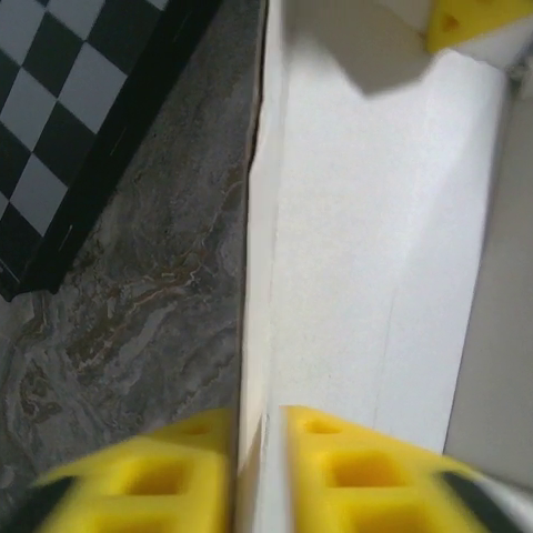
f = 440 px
[request] The checkered board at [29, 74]: how far above or below the gripper axis, as the wrist camera sees it?
A: down: 0.06 m
B: up: 0.06 m
[reply] B: up: 0.06 m
[request] teleop check: sideways distance from claw to the checkered board?
A: left: 0.15 m
B: right: 0.15 m
[reply] A: left: 0.15 m
[request] Checking: how far is the checkered board from my camera right now?
A: 0.28 m
B: 0.14 m
C: 1.13 m
D: 0.56 m
[reply] A: 0.28 m
